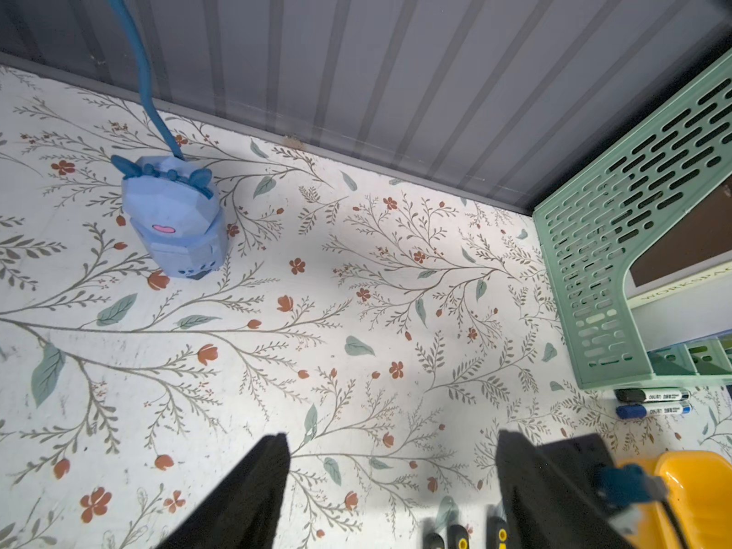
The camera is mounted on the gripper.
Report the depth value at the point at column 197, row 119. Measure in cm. 35.8 centimeters
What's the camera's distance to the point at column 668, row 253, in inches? 11.5 inches
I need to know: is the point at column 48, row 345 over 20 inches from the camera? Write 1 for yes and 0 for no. 0
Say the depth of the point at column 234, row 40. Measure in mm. 309 millimeters
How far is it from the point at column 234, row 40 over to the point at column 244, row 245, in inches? 7.3 inches
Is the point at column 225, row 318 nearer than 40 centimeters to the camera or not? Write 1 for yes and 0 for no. 1
